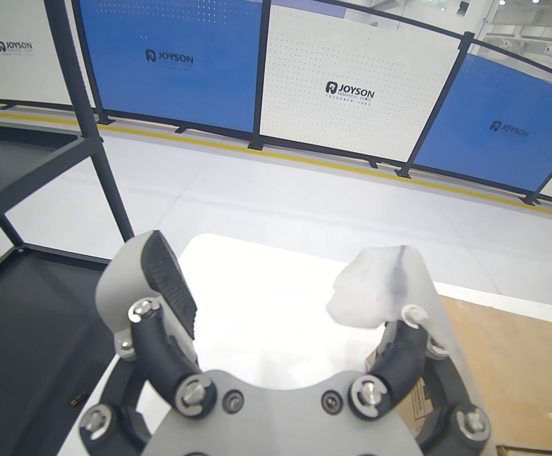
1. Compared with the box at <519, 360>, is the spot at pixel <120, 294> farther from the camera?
no
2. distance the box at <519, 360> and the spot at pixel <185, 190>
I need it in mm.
1743 millimetres
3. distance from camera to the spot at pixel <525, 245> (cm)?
170.6 centimetres
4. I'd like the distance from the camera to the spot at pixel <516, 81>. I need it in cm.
168.6 centimetres
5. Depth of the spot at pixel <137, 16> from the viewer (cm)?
177.5 centimetres
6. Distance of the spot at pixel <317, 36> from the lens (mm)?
1732 millimetres
